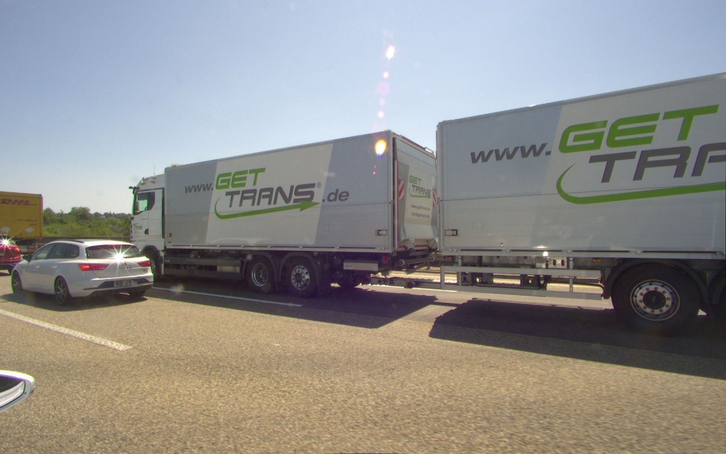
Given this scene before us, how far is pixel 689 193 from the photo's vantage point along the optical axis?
17.4 ft

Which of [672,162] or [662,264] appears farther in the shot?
[662,264]

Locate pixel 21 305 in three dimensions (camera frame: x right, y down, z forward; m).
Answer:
(-7.50, 1.50, 8.15)

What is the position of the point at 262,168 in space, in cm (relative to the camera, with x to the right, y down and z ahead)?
(-266, -166, 980)

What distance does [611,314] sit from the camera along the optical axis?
7.16m

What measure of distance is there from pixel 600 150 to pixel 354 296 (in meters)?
5.98

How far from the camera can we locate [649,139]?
218 inches

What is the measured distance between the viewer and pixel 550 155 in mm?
6215

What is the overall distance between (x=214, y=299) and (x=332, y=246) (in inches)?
126

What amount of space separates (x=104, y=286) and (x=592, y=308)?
10.4 m

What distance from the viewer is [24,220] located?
22.9m

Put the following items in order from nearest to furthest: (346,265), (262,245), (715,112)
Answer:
1. (715,112)
2. (346,265)
3. (262,245)

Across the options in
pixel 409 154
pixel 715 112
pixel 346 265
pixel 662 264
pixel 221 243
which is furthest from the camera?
pixel 221 243

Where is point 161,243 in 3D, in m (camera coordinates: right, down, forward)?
(-6.61, 0.29, 12.15)

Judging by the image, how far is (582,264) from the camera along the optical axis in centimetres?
650

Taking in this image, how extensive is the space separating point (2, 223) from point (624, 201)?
30219mm

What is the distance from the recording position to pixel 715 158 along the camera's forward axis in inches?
204

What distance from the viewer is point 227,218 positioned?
34.6 feet

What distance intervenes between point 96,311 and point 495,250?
7839mm

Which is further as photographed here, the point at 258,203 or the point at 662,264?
the point at 258,203

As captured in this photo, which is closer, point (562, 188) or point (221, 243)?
point (562, 188)

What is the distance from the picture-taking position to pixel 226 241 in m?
10.5

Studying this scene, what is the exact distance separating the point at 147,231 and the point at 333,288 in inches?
268
